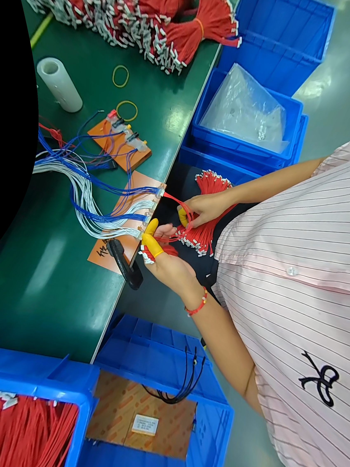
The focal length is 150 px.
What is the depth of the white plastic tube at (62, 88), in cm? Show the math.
Edges: (43, 58), (79, 110)
True size: about 12.6 cm
Size in the image = sqrt((79 - 43)^2 + (110 - 58)^2) = 63 px
Depth = focal length * true size / size in the image = 150 * 12.6 / 63 = 30.0 cm
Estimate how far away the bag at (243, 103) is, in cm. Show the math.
Edges: (210, 102), (288, 145)
True size: about 38.1 cm
Size in the image = sqrt((288 - 210)^2 + (145 - 102)^2) = 89 px
Depth = focal length * true size / size in the image = 150 * 38.1 / 89 = 64.2 cm
